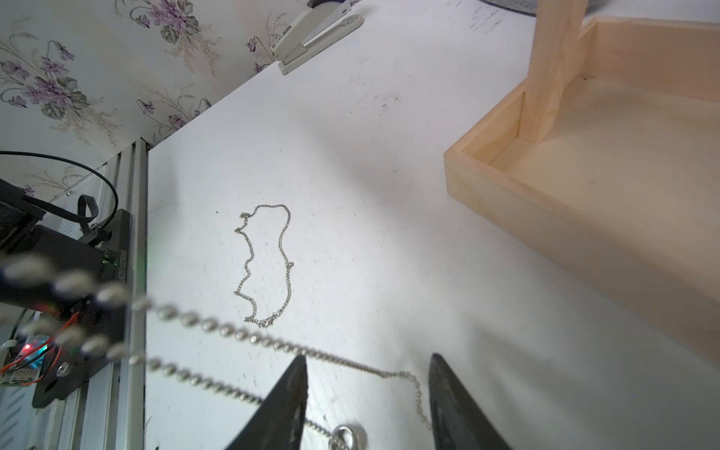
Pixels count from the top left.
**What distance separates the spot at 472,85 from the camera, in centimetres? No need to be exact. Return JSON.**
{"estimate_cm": 24}

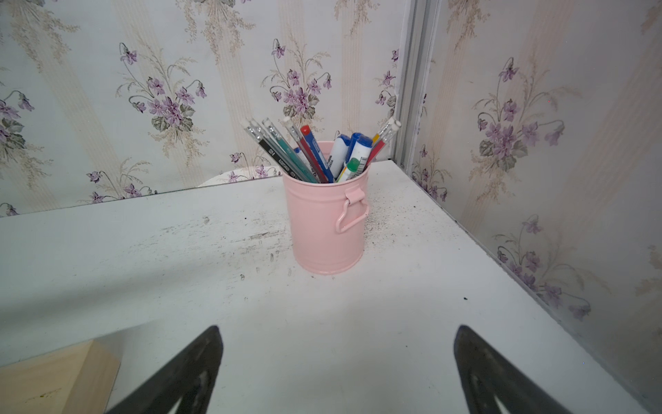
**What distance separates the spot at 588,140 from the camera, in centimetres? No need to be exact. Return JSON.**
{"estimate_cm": 24}

